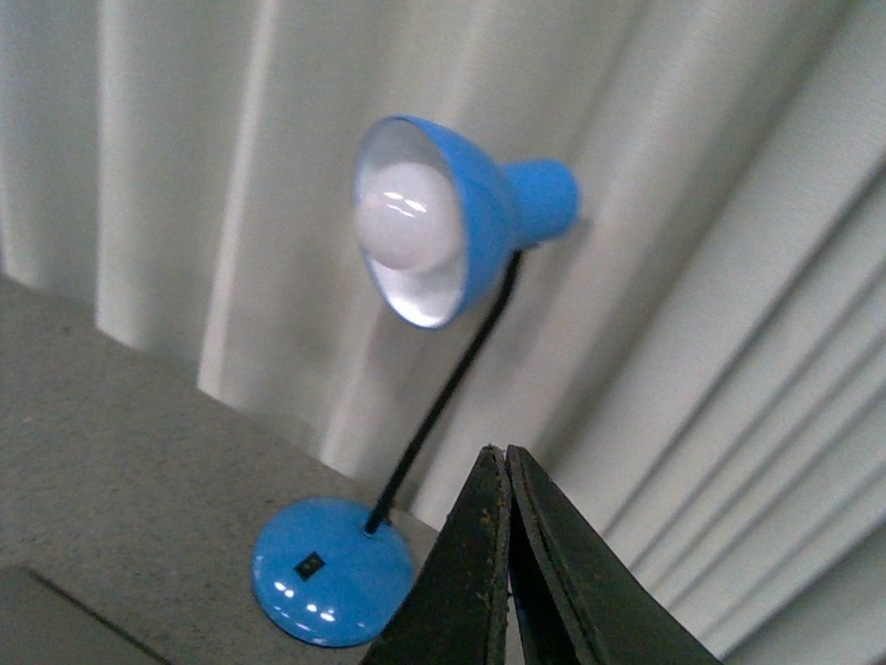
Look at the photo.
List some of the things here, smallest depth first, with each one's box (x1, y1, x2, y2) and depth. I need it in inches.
- blue desk lamp: [252, 116, 580, 647]; 11.2 in
- white curtain: [0, 0, 886, 665]; 15.4 in

